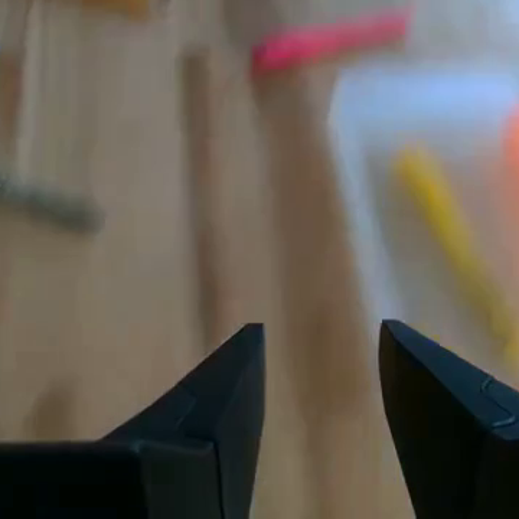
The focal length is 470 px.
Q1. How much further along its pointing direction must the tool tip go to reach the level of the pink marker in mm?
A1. 252 mm

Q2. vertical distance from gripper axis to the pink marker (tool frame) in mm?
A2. Up 81 mm

